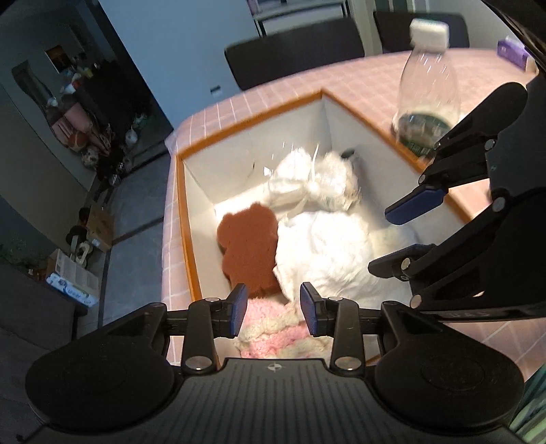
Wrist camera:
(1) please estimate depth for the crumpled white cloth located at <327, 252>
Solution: 22.8 centimetres.
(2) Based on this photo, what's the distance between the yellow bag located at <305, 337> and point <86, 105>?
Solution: There isn't a yellow bag in this view.
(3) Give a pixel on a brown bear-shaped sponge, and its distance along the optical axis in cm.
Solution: <248, 246>, 29.8 centimetres
